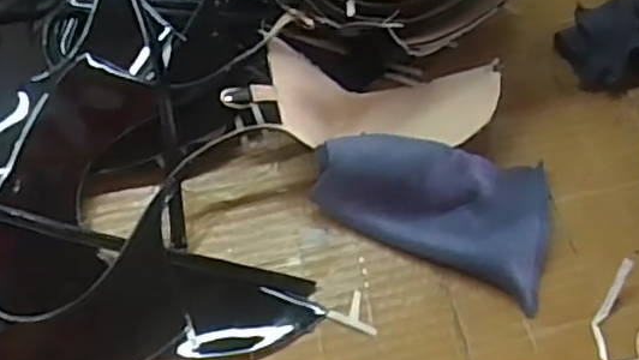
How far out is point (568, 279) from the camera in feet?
1.392

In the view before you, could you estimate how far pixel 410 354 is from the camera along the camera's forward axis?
15.76 inches

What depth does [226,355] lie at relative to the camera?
39.8cm

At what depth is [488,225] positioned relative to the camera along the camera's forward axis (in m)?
0.435

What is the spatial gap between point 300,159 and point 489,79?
13.0 centimetres

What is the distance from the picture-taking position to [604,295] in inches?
16.30

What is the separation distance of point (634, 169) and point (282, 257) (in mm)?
231

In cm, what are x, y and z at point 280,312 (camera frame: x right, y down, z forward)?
(-2.2, 7.5, 41.1)

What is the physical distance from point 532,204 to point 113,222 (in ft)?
0.842

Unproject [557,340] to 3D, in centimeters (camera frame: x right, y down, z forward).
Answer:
(13.3, 9.0, 40.4)

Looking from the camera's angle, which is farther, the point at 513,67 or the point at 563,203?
the point at 513,67

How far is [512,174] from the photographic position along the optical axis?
45.7 centimetres

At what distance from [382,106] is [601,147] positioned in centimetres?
14.5

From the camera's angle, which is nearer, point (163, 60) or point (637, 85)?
point (163, 60)

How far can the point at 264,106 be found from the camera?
1.509ft

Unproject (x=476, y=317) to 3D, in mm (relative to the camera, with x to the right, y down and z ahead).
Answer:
(89, 78, 412)

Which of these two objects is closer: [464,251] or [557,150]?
[464,251]

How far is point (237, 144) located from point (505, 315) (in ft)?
0.644

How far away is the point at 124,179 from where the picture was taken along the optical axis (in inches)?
17.69

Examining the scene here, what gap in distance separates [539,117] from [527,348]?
6.41 inches

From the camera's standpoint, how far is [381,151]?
0.429 meters
